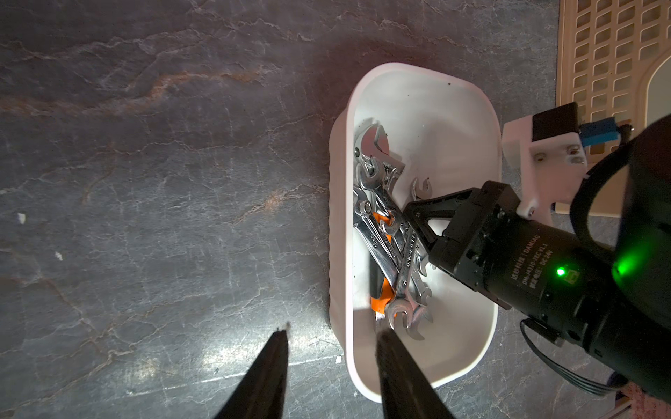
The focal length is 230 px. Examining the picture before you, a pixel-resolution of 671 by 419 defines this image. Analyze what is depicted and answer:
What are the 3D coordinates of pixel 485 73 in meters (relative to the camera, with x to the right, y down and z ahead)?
(0.202, -0.166, 0.308)

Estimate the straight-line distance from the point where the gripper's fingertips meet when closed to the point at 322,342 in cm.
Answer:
15.3

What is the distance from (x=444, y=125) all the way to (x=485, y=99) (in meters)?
0.046

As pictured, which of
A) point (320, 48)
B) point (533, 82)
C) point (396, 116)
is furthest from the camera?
point (533, 82)

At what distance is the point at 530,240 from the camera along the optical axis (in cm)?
15.2

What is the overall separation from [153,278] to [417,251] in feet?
0.805

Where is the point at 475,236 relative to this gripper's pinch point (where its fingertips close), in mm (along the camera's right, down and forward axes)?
(97, -33, 64)

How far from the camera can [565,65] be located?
0.358 m

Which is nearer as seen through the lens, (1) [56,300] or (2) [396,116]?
(1) [56,300]

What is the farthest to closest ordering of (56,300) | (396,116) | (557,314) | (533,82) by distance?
(533,82), (396,116), (56,300), (557,314)

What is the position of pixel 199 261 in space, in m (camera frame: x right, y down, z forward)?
(-0.106, 0.040, 0.188)

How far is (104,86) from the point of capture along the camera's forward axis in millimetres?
162

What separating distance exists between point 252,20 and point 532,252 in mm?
264

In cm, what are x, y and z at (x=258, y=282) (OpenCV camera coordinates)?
(-6.4, 6.1, 20.5)

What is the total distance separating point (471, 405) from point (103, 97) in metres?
0.495

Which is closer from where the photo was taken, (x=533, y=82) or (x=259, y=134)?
(x=259, y=134)

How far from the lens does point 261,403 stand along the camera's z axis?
0.211ft

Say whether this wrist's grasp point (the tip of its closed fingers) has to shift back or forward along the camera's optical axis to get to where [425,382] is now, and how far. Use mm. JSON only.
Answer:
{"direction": "back", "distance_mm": 28}

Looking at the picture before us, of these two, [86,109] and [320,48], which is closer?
[86,109]

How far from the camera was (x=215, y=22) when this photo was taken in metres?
0.187

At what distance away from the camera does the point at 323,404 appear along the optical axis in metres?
0.232

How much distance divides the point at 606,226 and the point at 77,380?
0.760 meters

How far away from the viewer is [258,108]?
0.201m

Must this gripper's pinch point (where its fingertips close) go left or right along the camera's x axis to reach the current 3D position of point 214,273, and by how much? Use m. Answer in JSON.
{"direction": "left", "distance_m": 0.096}

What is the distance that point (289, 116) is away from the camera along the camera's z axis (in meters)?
0.211

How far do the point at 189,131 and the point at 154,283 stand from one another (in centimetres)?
11.2

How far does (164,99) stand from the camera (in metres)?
0.175
